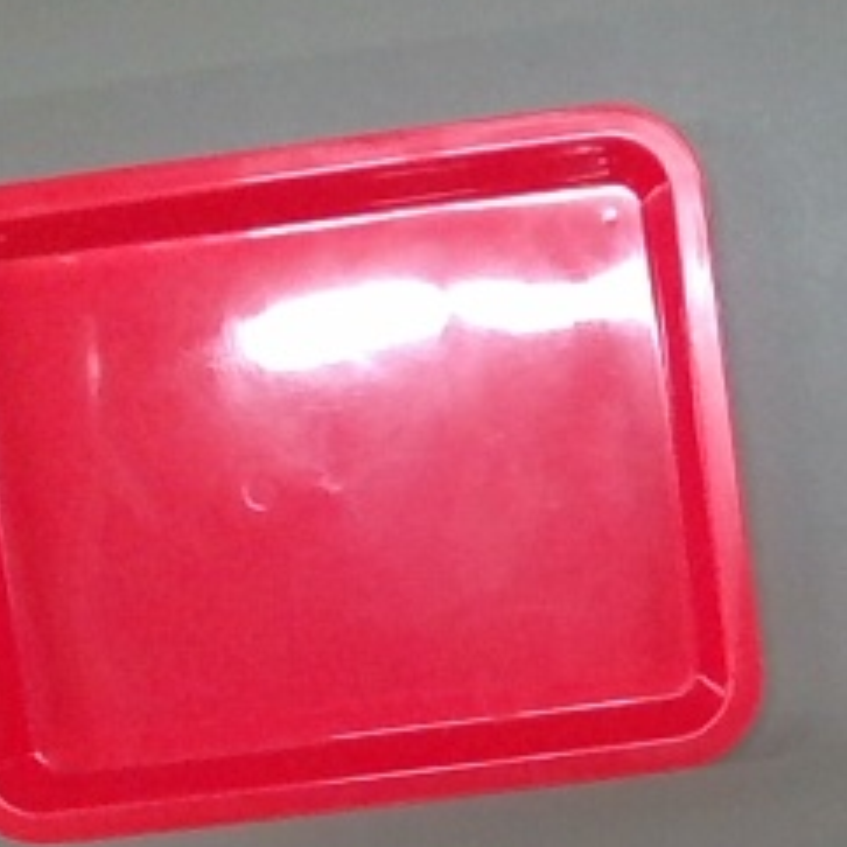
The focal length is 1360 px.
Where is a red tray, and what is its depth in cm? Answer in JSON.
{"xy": [320, 456], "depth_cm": 56.3}
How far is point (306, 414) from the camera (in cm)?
56.2
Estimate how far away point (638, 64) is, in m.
0.55
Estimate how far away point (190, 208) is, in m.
0.54
